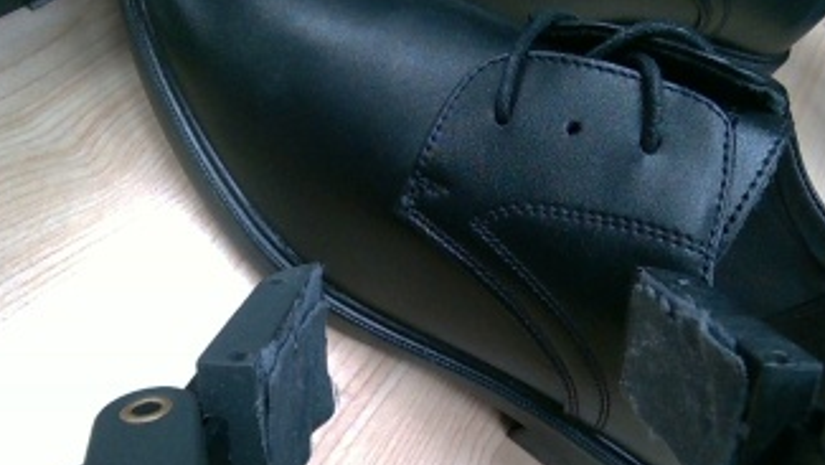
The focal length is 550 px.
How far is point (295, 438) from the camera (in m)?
0.085
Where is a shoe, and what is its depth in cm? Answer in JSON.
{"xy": [534, 184], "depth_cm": 12.9}
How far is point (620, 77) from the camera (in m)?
0.125
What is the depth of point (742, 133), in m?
0.121
